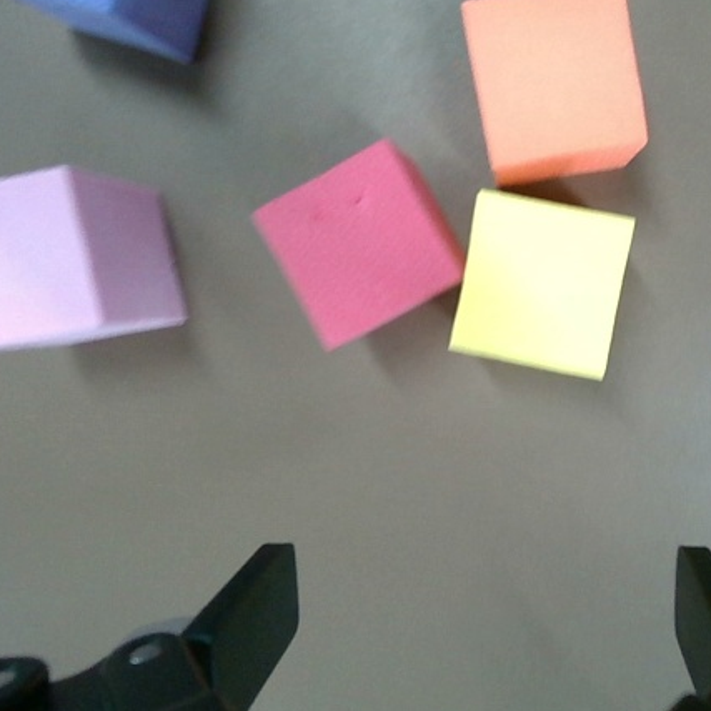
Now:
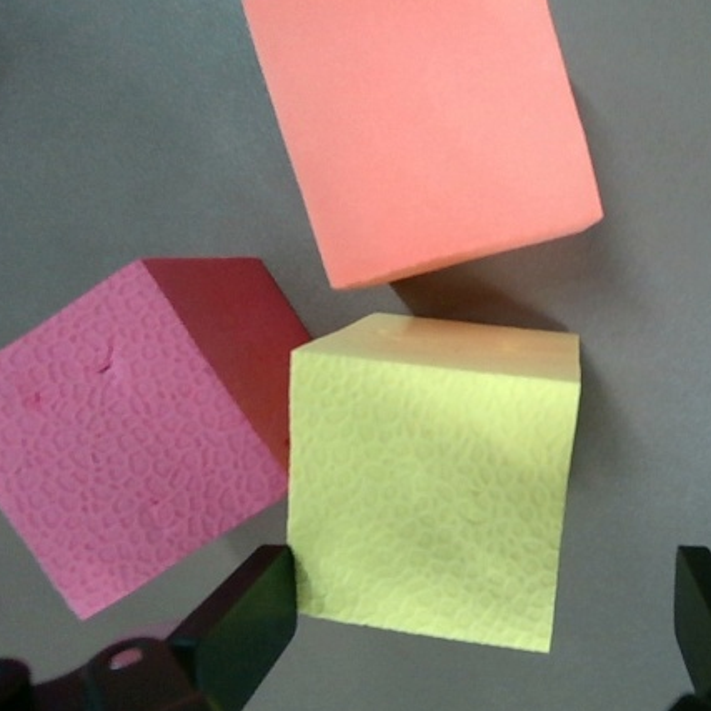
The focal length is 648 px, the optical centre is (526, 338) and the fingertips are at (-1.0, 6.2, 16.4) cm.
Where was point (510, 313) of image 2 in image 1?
[590, 206]
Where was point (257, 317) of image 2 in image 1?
[432, 194]
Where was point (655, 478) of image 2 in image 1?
[666, 327]
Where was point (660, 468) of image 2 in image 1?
[669, 321]
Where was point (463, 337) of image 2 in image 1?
[568, 206]
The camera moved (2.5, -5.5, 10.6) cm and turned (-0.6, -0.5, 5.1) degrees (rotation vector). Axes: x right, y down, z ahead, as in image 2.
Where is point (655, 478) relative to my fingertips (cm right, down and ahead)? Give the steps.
In image 1: (666, 327)
Lens distortion: small
Corrected for the turn = (666, 327) rotated by (0.6, 0.5, -5.1) degrees = (670, 308)
Shift in y = 308 - 478 = -170 px
Pixels from centre = 308 - 338 = -30 px
Depth = (focal length * move down - pixels from centre * move ahead) / shift = (648 * (-5.5) - (-30) * 10.6) / (-170) = (-3564 - (-318)) / (-170) = -3246 / (-170) = 19.1 cm
Right of the camera = (x - centre x) * depth / focal length = (655 - 526) * 19.1 / 648 = 3.8 cm
Down from the camera = (y - centre y) * depth / focal length = (478 - 338) * 19.1 / 648 = 4.1 cm
Offset = (right, down, depth) - fingertips = (3.8, 4.1, 19.1) - (-1.0, 6.2, 16.4) = (4.8, -2.1, 2.7) cm
Between the fingers? no
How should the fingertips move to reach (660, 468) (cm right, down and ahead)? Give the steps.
In image 1: (669, 321)
Lens distortion: small
Corrected for the turn = (669, 321) rotated by (0.6, 0.5, -5.1) degrees = (673, 301)
Shift in y = 301 - 468 = -167 px
Pixels from centre = 301 - 338 = -37 px
Depth = (focal length * move down - pixels from centre * move ahead) / shift = (648 * (-5.5) - (-37) * 10.6) / (-167) = (-3564 - (-392.2)) / (-167) = -3171.8 / (-167) = 19.0 cm
Right of the camera = (x - centre x) * depth / focal length = (660 - 526) * 19.0 / 648 = 3.9 cm
Down from the camera = (y - centre y) * depth / focal length = (468 - 338) * 19.0 / 648 = 3.8 cm
Offset = (right, down, depth) - fingertips = (3.9, 3.8, 19.0) - (-1.0, 6.2, 16.4) = (4.9, -2.4, 2.6) cm
Between the fingers? no
